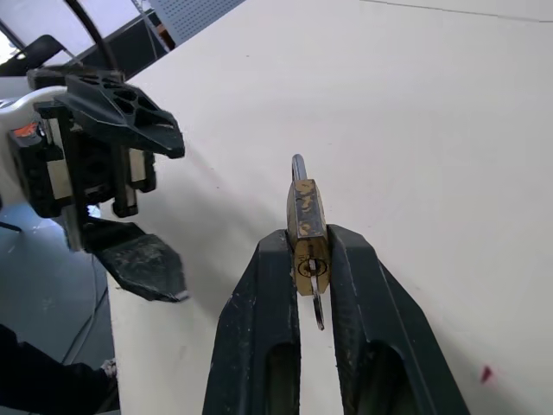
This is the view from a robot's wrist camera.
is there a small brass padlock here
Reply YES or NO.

YES.

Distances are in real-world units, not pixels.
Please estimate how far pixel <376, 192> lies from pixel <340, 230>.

Around 115 millimetres.

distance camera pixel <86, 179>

Around 157 millimetres.

